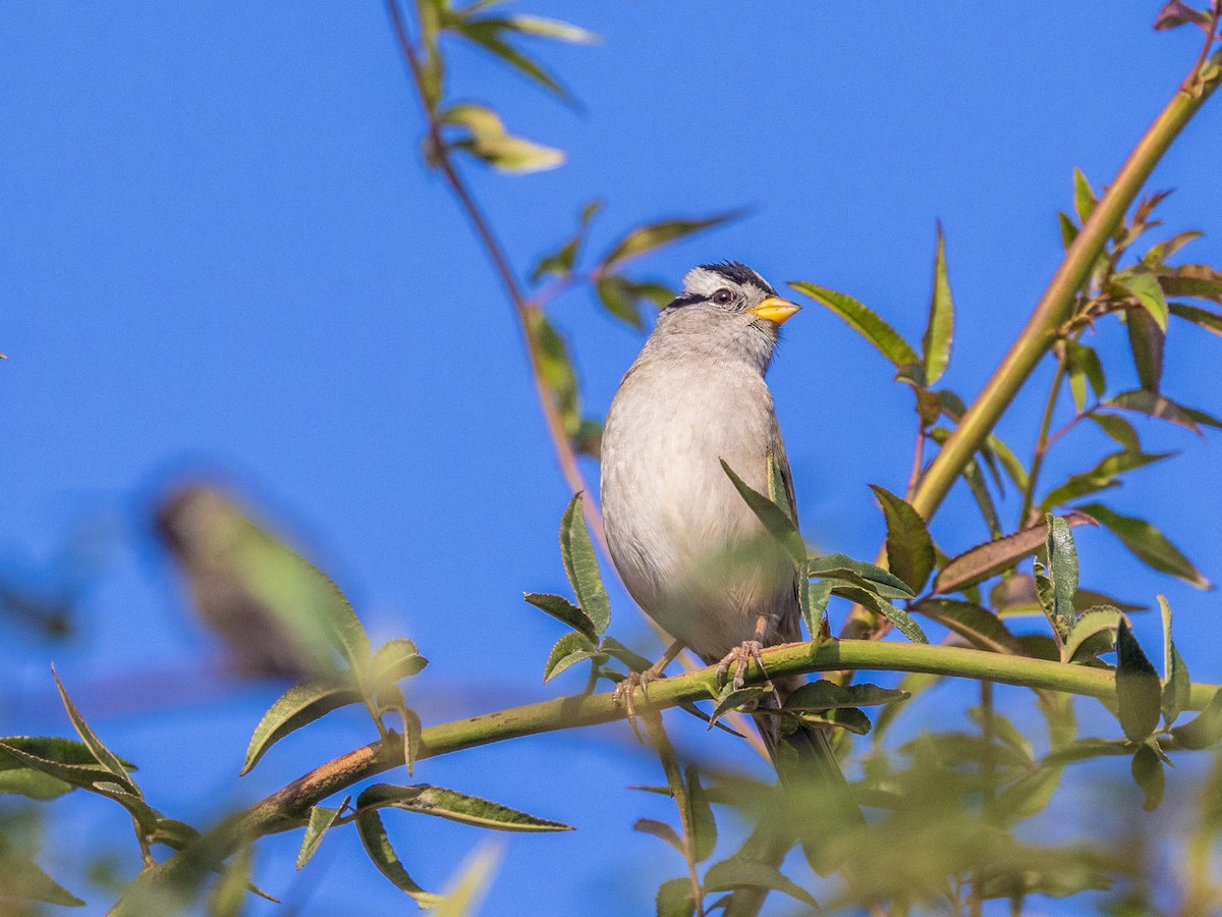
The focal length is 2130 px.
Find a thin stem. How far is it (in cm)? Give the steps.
Pixel: (1041, 441)
Endpoints: (1020, 527), (1063, 355)
Span in pixels = sqrt((1063 - 1020)^2 + (527 - 355)^2) = 177 px
Real span: about 4.5 cm
Distance = focal length * real span / span in pixels = 2130 * 4.5 / 177 = 54.2 cm
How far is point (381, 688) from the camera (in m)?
0.382
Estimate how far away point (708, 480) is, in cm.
74.6
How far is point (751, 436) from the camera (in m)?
0.767
